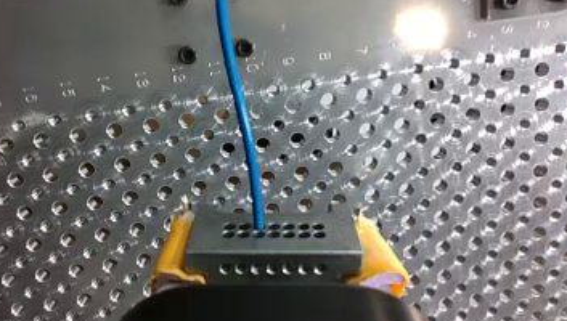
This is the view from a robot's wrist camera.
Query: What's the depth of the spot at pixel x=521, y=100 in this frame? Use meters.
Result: 0.281 m.
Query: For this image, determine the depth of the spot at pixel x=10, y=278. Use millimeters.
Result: 284 mm.
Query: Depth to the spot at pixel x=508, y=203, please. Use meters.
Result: 0.300 m.
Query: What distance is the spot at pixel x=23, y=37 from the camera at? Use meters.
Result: 0.249 m.
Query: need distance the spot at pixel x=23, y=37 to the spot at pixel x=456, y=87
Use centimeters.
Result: 23.5 cm.
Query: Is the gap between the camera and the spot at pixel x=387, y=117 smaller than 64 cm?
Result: Yep.
